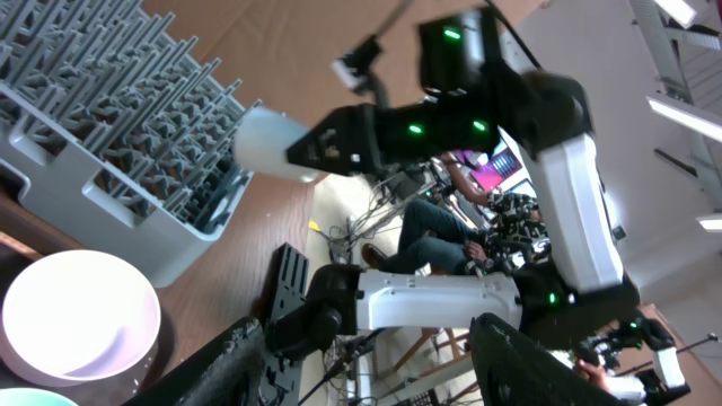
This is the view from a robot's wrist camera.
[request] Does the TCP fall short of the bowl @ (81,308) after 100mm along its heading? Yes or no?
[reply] yes
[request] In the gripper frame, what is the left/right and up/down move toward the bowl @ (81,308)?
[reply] left 269mm, then down 170mm
